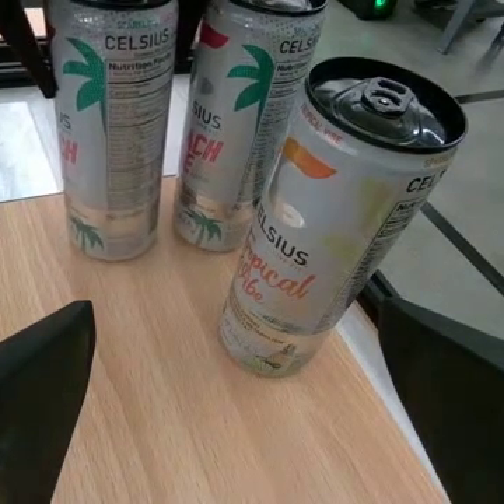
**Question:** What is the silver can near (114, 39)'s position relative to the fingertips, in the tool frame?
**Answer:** left by 4 cm, then up by 7 cm, then forward by 11 cm

